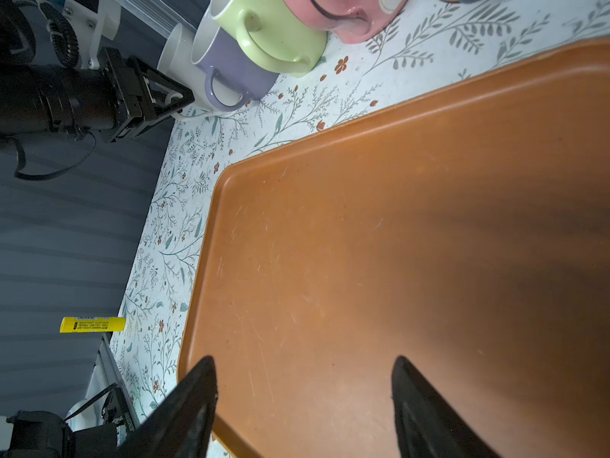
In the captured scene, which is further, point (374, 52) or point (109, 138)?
point (109, 138)

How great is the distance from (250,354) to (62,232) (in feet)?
1.879

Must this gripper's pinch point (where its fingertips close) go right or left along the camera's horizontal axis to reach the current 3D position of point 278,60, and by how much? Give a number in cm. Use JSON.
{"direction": "left", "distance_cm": 2.3}

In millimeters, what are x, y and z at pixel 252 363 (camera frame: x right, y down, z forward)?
(-49, 118, 242)

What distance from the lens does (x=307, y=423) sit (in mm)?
190

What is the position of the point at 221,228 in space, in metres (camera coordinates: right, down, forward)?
(-0.110, -0.001, 0.339)

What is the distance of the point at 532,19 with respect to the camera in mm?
151

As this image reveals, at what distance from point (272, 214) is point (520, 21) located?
0.753 feet

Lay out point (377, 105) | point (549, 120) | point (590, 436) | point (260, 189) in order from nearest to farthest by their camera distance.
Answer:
point (590, 436) < point (549, 120) < point (377, 105) < point (260, 189)

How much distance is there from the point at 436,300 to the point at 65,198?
722mm

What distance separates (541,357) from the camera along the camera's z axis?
4.61 inches

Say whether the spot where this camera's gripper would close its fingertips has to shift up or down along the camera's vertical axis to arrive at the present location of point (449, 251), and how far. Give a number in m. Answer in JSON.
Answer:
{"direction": "up", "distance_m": 0.036}

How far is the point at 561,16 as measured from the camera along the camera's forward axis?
141mm

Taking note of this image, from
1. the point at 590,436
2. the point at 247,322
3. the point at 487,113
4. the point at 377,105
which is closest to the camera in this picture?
the point at 590,436

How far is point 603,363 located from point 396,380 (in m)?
0.090

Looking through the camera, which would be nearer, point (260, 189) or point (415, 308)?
point (415, 308)

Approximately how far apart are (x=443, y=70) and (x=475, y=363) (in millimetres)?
178

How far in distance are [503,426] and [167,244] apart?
491 millimetres

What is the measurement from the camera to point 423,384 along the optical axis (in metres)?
0.077

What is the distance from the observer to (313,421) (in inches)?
7.38

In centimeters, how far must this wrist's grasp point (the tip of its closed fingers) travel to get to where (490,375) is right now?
10.0

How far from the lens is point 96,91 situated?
0.257 m

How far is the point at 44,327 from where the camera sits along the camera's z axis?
552mm

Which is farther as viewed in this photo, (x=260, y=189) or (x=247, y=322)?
(x=260, y=189)

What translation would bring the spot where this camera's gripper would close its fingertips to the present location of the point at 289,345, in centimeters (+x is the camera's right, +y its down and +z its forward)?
(-1.1, 4.3, 12.1)

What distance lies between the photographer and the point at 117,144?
0.600m

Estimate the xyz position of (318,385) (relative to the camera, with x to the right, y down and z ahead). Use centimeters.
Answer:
(1.0, 10.7, 19.1)
